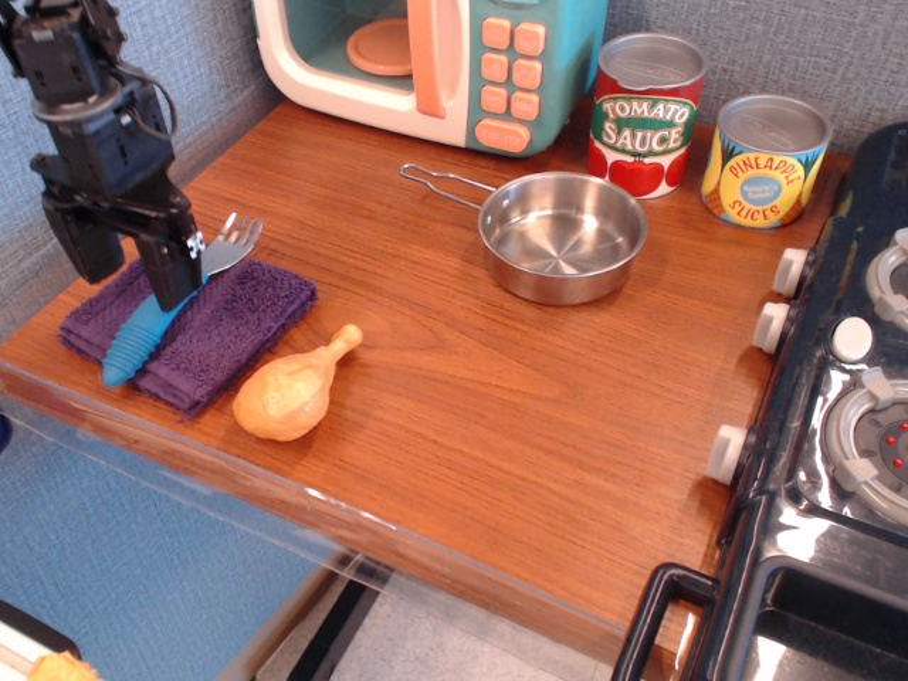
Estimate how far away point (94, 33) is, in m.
0.371
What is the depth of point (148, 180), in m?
0.421
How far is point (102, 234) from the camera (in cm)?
46.7
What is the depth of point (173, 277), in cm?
44.1
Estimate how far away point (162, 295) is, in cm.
43.9
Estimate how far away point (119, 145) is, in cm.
40.8
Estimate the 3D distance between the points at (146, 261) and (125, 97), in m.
0.078
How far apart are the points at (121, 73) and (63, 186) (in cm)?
7.0
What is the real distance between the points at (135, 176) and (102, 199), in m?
0.019
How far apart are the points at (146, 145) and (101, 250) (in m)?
0.078
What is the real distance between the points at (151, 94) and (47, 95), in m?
0.049
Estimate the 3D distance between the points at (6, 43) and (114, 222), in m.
0.095
